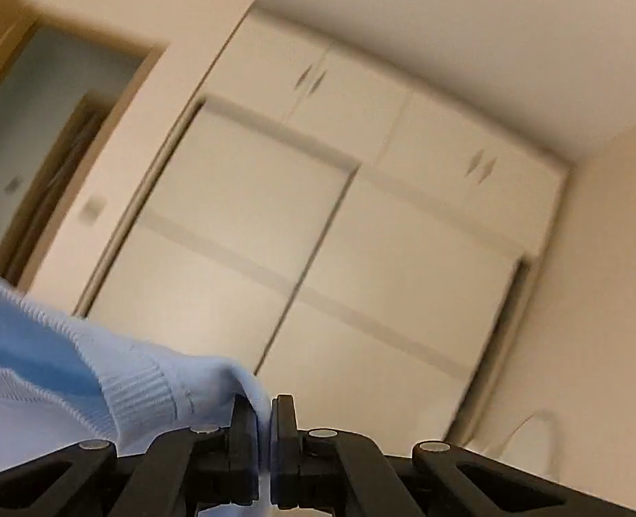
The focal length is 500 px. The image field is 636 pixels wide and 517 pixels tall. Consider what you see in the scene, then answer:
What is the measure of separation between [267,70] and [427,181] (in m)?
0.96

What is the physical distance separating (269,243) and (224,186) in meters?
0.35

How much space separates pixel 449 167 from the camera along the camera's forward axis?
236.2 centimetres

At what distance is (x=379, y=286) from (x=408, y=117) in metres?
0.84

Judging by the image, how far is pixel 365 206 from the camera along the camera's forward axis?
2328 millimetres

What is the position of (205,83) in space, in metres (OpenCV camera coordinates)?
(-0.546, -0.884, 2.427)

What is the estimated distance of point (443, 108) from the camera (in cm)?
241.8

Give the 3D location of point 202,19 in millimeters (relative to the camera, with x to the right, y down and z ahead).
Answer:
(-570, -1259, 2425)

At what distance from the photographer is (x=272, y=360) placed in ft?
7.21

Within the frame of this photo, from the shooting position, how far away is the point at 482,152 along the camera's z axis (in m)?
2.38

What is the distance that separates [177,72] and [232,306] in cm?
120.6

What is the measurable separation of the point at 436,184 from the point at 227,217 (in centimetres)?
98.5

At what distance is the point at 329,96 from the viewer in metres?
2.43

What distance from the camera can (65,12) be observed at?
2318mm

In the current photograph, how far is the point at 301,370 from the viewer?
2184 millimetres

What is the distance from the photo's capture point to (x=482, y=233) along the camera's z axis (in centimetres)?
230.2

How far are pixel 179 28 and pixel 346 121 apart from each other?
3.256 ft

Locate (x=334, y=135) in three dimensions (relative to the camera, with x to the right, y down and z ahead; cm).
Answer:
(8.2, -58.7, 239.4)
